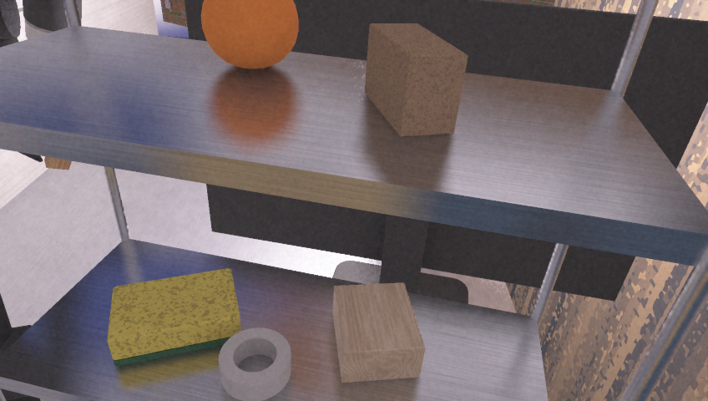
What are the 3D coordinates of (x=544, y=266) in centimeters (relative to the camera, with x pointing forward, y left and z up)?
(65.7, -25.9, -9.0)

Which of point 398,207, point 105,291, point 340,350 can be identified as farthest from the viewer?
point 105,291

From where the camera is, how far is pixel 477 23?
518 millimetres

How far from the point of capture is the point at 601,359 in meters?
1.108

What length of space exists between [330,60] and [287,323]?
0.219 m

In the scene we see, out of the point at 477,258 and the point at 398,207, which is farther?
the point at 477,258

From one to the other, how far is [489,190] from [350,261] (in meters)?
0.639

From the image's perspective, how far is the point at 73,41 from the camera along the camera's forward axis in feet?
1.145

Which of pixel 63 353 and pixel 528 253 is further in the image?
pixel 528 253

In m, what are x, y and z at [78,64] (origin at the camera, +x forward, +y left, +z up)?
(0.306, 0.174, 0.086)

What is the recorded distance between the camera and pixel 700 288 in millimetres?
190

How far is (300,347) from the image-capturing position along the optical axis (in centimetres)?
39.2

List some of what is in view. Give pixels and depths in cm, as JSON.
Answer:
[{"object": "block", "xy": [376, 332], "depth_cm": 36.5}, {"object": "sponge", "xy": [172, 316], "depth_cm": 37.4}, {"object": "box", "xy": [414, 78], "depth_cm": 22.6}]

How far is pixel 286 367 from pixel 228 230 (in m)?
0.415

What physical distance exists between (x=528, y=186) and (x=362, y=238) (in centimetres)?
49.5

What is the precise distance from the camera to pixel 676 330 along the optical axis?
0.202 meters

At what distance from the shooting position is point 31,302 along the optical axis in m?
0.718

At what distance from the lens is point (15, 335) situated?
423mm
